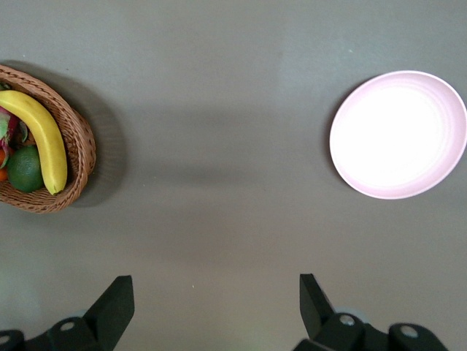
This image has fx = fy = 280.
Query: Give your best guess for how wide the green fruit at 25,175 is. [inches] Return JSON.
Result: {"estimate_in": 2.1}
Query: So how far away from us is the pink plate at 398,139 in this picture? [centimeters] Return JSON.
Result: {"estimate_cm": 44.6}
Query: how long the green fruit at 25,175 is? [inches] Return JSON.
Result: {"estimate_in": 3.1}
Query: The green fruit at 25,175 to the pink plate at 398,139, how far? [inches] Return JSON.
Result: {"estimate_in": 25.0}
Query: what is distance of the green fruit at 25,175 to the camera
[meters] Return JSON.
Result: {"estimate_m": 0.494}
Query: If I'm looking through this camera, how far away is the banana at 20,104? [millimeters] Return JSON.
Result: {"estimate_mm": 463}
